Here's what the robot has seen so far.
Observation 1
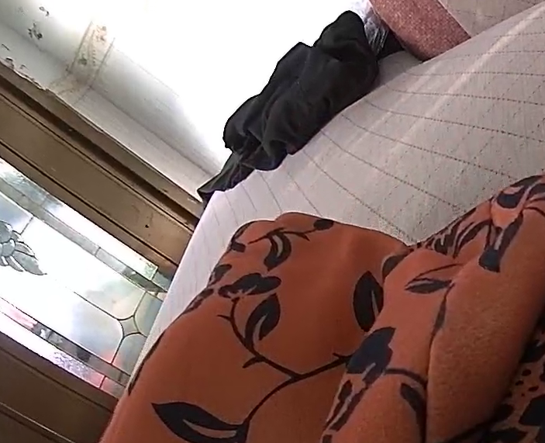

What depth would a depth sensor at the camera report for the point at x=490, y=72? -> 40 centimetres
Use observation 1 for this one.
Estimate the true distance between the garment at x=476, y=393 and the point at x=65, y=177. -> 131 centimetres
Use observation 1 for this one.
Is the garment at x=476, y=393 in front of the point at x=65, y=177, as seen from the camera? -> Yes
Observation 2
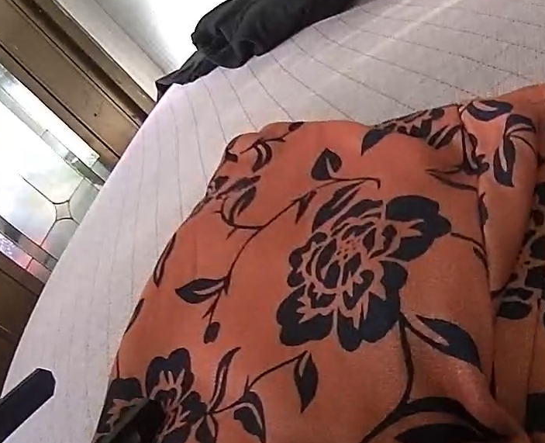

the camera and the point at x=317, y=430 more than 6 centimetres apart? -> Yes
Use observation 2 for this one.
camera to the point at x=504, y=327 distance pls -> 12 centimetres
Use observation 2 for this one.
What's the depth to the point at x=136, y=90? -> 134 centimetres
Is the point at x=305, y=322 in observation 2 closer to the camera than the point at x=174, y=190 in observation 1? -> Yes
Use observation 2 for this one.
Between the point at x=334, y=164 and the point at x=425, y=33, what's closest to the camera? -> The point at x=334, y=164
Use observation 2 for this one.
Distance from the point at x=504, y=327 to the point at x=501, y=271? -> 2 centimetres
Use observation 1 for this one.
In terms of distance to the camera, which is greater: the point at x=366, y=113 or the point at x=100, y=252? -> The point at x=100, y=252
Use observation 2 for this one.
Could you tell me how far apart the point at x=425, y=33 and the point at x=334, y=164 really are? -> 28 centimetres
